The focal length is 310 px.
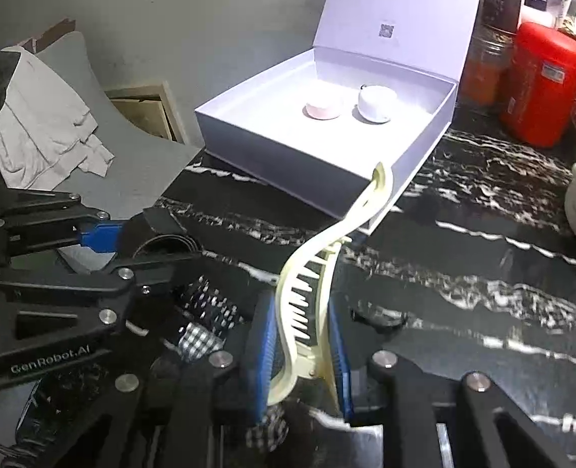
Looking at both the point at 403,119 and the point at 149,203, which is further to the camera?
the point at 149,203

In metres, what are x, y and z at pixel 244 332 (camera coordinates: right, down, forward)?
(-0.014, 0.032, 0.097)

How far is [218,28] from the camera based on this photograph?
1.946 ft

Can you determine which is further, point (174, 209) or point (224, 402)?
point (174, 209)

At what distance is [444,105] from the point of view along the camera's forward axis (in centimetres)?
27.3

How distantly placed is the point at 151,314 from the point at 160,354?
0.122 feet

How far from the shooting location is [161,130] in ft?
2.97

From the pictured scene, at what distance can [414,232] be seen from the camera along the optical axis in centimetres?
24.8

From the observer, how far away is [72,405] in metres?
0.18

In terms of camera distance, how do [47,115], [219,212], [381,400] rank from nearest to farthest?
[381,400] < [219,212] < [47,115]

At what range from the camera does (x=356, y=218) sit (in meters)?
0.12

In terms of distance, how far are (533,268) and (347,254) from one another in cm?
16.9

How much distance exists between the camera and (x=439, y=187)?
277 millimetres

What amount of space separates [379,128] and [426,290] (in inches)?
8.34

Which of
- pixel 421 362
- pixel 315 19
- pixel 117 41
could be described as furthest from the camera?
pixel 117 41

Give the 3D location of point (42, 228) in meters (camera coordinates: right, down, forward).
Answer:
(-0.128, -0.001, 0.124)

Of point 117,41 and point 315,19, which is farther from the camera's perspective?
point 117,41

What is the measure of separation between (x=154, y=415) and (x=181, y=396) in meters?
0.01

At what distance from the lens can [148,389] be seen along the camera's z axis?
7.0cm

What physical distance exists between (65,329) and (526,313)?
11.09 inches

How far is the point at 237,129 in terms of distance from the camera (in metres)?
0.28

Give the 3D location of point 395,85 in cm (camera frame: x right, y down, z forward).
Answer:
(14.2, -19.6, 36.1)

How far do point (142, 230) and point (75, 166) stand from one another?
0.76 m
